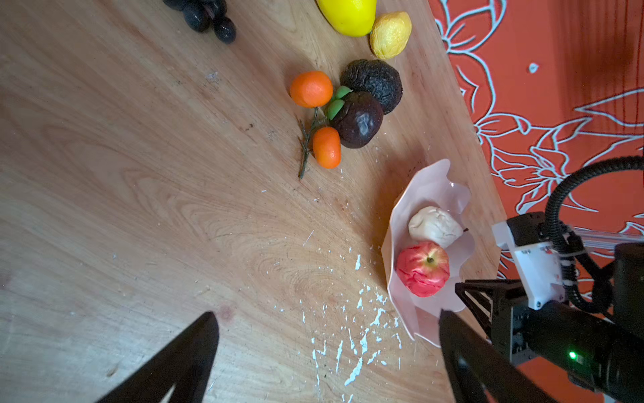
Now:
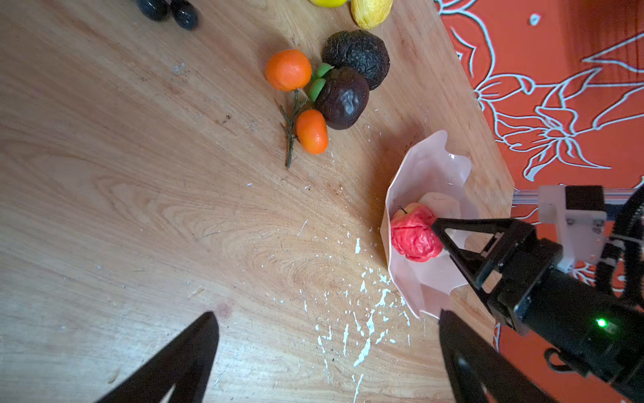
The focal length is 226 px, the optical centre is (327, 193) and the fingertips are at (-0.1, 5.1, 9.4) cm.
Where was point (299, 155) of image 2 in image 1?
[311, 168]
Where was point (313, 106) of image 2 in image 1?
[329, 124]
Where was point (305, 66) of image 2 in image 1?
[328, 87]
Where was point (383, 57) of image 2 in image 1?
[397, 87]
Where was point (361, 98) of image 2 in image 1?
[376, 121]
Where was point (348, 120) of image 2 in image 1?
[362, 140]
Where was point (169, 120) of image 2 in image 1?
[198, 122]
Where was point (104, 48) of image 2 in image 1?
[149, 51]
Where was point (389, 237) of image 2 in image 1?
[392, 258]
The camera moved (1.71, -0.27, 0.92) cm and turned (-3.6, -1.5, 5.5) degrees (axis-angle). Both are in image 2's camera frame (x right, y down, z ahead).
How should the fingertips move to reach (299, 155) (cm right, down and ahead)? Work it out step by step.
In image 1: (311, 168)
Lens distortion: small
Without the rotation = (311, 168) rotated by (3.6, 1.5, -5.5) degrees = (314, 155)
Parallax in x = 314 − 299 = 15 px
Pixels from centre = 314 − 327 = -13 px
Depth = (focal length × move right − pixels from centre × move ahead) ÷ parallax = (226 × 1.71 − (-13) × 0.92) ÷ 15 = (386.46 − (-11.96)) ÷ 15 = 398.42 ÷ 15 = 26.6 cm
Right of the camera ≈ -3.3 cm
Down from the camera ≈ -4.2 cm
From the fingertips = (right, down, depth) − fingertips = (-3.3, -4.2, 26.6) − (-0.1, 5.1, 9.4) = (-3.2, -9.3, 17.2) cm
Between the fingers? no
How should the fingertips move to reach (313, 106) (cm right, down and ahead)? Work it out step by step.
In image 1: (329, 124)
Lens distortion: small
Without the rotation = (329, 124) rotated by (3.6, 1.5, -5.5) degrees = (328, 108)
Parallax in x = 328 − 313 = 15 px
Pixels from centre = 328 − 327 = 1 px
Depth = (focal length × move right − pixels from centre × move ahead) ÷ parallax = (226 × 1.71 − 1 × 0.92) ÷ 15 = (386.46 − 0.92) ÷ 15 = 385.54 ÷ 15 = 25.7 cm
Right of the camera ≈ -1.6 cm
Down from the camera ≈ -9.3 cm
From the fingertips = (right, down, depth) − fingertips = (-1.6, -9.3, 25.7) − (-0.1, 5.1, 9.4) = (-1.5, -14.4, 16.3) cm
Between the fingers? no
